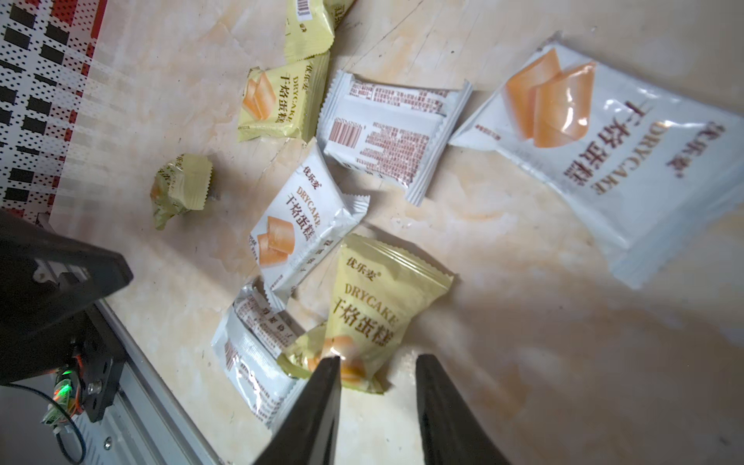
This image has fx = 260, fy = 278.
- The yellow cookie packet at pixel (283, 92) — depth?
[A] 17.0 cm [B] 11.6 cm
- A
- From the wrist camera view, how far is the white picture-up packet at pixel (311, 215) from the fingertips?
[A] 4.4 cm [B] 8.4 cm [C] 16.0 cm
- B
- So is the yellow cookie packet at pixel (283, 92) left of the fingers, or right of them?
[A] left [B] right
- A
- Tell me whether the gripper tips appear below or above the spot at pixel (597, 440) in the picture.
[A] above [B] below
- A
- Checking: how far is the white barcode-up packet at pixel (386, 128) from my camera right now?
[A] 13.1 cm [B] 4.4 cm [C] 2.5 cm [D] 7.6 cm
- A
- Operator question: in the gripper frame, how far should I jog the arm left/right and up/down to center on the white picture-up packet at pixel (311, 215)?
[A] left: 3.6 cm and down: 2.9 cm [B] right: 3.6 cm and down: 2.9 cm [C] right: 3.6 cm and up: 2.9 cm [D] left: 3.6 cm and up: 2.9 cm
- D
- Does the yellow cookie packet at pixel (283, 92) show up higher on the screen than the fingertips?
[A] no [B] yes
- B
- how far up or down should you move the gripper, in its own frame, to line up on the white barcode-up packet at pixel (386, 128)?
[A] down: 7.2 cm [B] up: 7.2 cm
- B
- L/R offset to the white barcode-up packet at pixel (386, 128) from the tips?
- right: 0.5 cm
